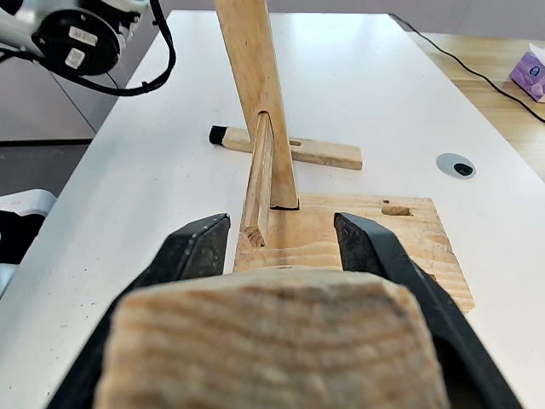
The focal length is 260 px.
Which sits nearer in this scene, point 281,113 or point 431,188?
point 281,113

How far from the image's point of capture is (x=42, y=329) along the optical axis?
245mm

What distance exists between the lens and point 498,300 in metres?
0.28

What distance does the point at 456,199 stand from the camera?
0.37m

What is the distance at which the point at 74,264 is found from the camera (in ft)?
0.94

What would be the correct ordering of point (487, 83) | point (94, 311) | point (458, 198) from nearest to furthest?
1. point (94, 311)
2. point (458, 198)
3. point (487, 83)

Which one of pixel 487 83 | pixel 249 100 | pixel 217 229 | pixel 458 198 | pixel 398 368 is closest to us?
pixel 398 368

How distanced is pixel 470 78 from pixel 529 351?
25.18 inches

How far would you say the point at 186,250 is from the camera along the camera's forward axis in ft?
0.23

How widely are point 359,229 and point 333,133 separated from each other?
0.40 meters

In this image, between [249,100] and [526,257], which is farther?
[526,257]

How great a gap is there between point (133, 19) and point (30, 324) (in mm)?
309

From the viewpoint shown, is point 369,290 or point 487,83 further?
point 487,83

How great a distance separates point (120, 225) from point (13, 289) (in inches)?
4.61

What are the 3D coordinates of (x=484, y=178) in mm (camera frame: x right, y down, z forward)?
(316, -51, 396)

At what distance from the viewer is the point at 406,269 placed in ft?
0.22

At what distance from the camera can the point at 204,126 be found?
442mm

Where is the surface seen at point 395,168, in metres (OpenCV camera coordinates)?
(0.182, -0.068, 0.403)

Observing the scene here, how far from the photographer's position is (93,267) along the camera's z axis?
0.28 m

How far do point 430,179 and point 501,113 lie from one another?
1.057 feet

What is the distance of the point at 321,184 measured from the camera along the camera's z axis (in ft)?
1.23

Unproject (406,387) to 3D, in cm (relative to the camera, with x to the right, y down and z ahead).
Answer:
(2.4, 3.3, 4.9)

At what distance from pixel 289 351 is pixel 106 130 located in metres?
0.50
